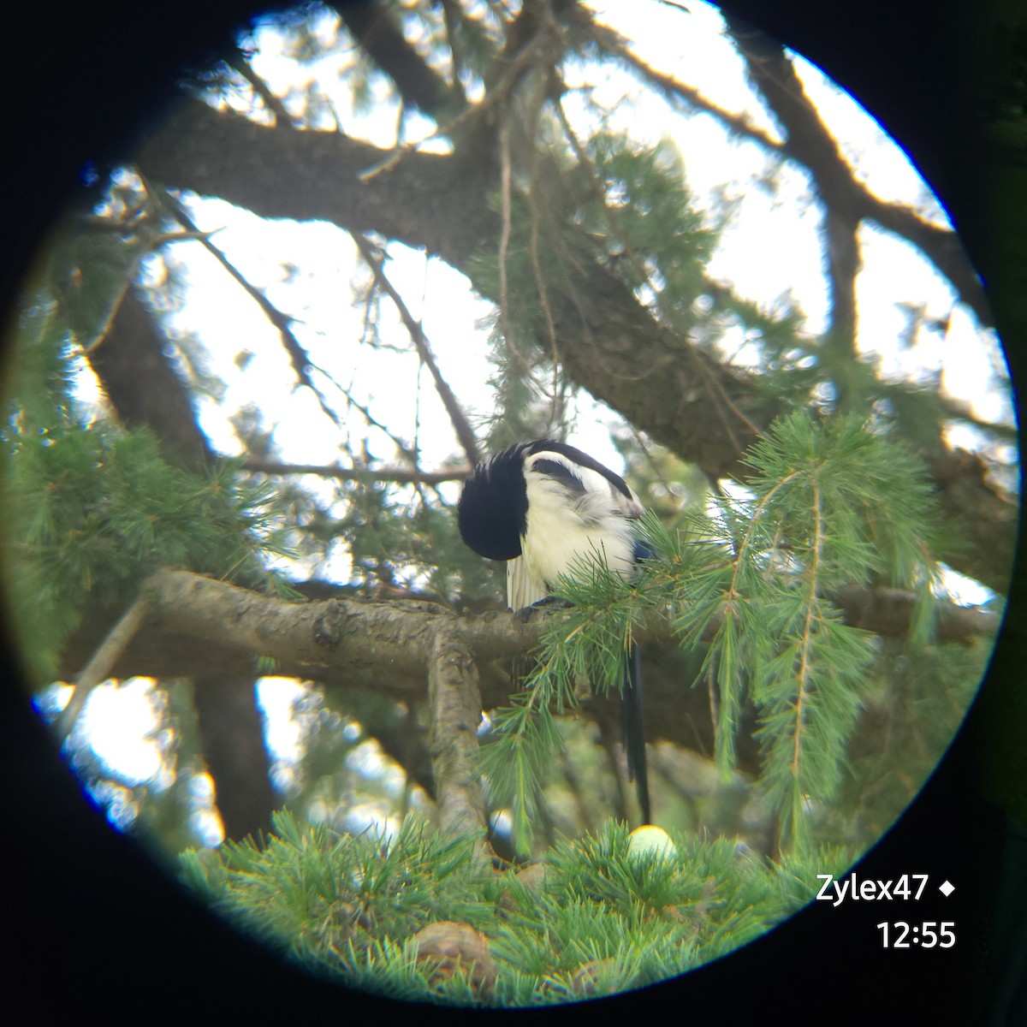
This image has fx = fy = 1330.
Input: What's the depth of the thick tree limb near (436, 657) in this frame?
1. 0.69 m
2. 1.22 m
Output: 2.
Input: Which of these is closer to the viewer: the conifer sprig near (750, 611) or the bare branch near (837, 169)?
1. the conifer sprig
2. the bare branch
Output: 1.
